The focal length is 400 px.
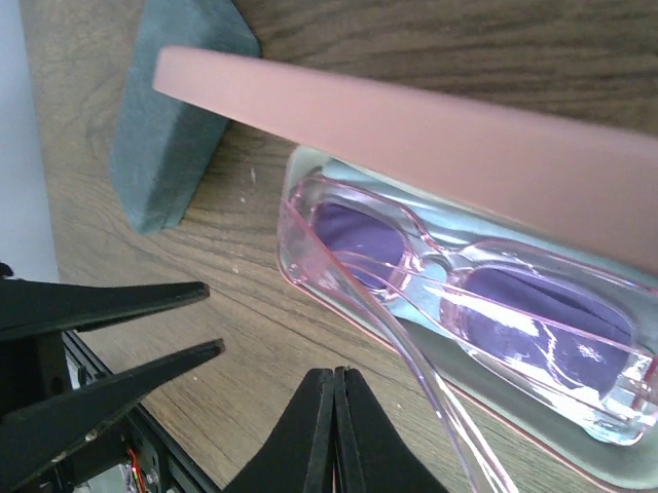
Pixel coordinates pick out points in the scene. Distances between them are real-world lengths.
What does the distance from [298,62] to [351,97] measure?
0.443ft

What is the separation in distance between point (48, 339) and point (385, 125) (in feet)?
0.57

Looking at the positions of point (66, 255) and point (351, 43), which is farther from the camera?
point (66, 255)

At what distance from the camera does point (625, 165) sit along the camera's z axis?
0.05 meters

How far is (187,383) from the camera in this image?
13.47 inches

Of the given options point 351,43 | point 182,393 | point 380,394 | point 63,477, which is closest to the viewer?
point 351,43

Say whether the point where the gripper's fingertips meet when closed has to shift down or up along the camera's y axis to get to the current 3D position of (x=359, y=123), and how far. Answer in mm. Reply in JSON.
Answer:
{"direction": "up", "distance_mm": 56}

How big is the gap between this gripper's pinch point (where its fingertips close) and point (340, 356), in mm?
111

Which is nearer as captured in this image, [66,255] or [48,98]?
[48,98]

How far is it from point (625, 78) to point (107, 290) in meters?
0.17

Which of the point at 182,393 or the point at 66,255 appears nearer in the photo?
the point at 182,393

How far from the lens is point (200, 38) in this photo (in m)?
0.19

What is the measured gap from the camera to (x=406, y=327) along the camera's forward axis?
6.50 inches

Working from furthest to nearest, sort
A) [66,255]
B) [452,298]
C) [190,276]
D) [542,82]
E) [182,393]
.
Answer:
[66,255], [182,393], [190,276], [452,298], [542,82]

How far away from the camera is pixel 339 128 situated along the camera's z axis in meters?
0.07

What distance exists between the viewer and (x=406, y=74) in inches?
6.02

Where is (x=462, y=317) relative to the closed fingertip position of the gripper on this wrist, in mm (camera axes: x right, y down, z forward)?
(46, -9, 47)

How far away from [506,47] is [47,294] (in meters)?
0.17

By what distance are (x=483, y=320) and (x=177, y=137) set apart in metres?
0.18

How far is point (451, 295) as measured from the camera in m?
0.14

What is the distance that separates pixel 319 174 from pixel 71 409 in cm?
12.5

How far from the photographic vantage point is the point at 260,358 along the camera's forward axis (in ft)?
0.84

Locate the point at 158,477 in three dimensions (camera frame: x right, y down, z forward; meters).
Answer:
(-0.170, 0.233, 0.401)

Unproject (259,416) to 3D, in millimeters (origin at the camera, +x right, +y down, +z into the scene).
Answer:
(-45, 114, 268)

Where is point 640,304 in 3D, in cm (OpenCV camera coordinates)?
(8.2, 1.5, 10.4)

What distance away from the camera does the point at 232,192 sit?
24.7 centimetres

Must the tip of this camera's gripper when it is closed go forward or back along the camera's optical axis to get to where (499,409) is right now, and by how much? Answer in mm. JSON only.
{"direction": "forward", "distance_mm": 41}
